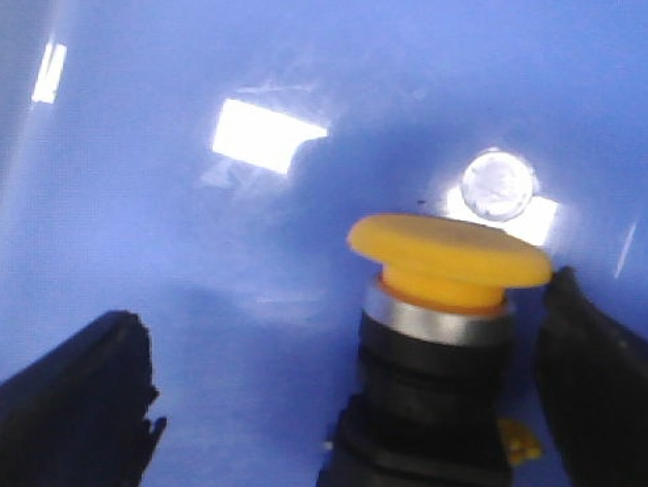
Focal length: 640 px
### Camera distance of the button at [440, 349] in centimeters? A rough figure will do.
About 12 cm.

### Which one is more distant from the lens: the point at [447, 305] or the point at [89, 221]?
The point at [89, 221].

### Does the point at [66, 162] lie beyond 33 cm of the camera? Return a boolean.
False

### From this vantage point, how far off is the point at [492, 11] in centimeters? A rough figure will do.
About 14 cm.

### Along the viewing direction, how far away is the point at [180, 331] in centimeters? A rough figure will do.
About 15 cm.

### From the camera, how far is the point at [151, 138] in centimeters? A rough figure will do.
About 15 cm.

